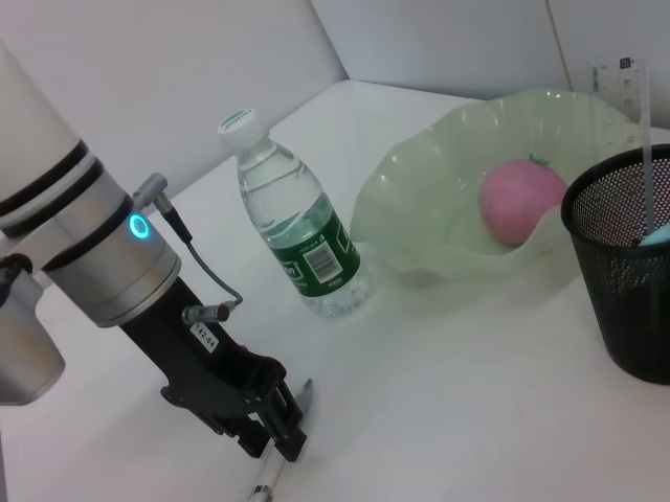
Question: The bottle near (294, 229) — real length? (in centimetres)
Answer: 17.8 cm or so.

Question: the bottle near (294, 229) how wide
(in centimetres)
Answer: About 5.9 cm across.

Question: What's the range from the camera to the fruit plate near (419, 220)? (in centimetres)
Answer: The fruit plate near (419, 220) sits about 54.9 cm away.

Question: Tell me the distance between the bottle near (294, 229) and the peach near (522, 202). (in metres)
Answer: 0.164 m

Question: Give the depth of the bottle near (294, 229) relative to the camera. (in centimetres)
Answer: It's about 46.8 cm away.

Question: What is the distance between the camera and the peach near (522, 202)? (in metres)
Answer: 0.448 m or so.

